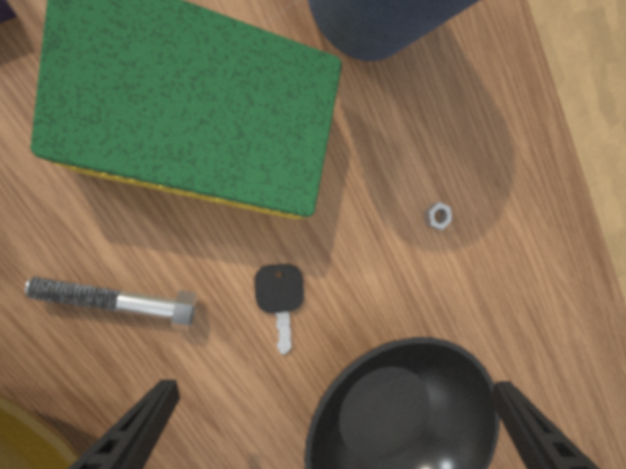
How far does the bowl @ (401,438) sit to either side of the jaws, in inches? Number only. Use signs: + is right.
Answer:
1.5
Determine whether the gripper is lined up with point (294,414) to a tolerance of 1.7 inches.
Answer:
No
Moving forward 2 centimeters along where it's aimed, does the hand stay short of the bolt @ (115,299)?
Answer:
Yes
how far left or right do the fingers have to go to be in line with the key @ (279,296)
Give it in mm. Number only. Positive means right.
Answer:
-29
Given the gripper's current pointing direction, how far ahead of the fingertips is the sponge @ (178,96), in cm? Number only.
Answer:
6.3
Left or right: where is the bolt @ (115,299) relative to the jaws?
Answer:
left
